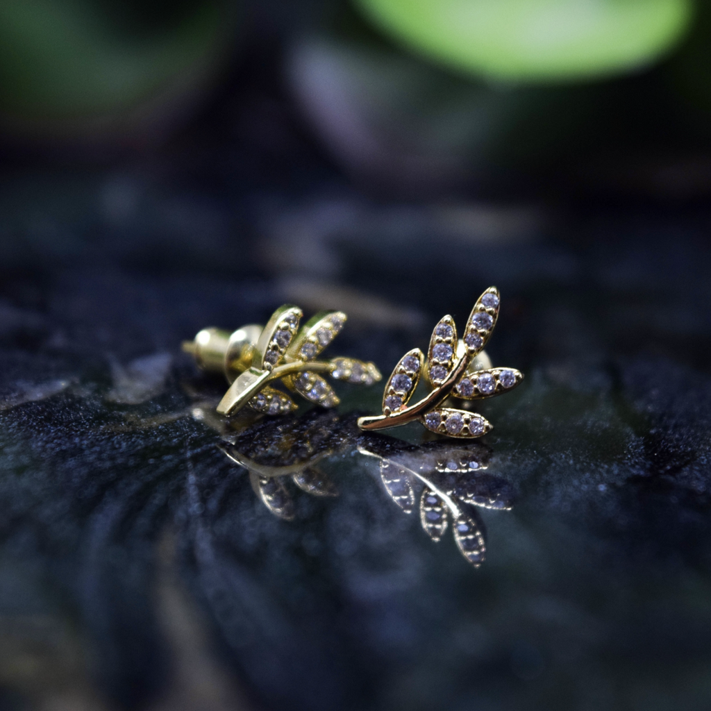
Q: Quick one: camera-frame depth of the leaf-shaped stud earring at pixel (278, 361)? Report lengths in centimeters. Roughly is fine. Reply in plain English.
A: In this image, the depth of the leaf-shaped stud earring at pixel (278, 361) is roughly 7 cm.
